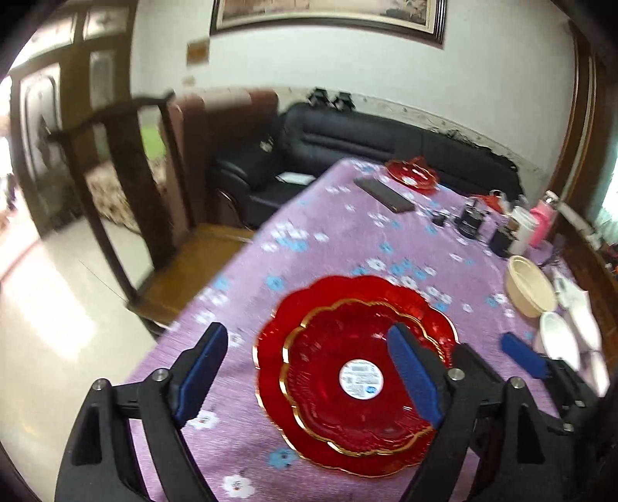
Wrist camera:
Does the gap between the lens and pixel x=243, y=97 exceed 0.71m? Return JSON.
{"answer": true}
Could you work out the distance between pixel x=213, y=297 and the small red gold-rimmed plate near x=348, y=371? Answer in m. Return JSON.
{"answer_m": 0.171}
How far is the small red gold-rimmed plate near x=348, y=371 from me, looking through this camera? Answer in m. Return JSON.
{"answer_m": 0.214}
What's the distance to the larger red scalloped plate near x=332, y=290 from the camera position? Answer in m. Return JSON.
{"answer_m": 0.249}
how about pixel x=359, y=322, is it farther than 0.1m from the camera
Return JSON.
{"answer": true}
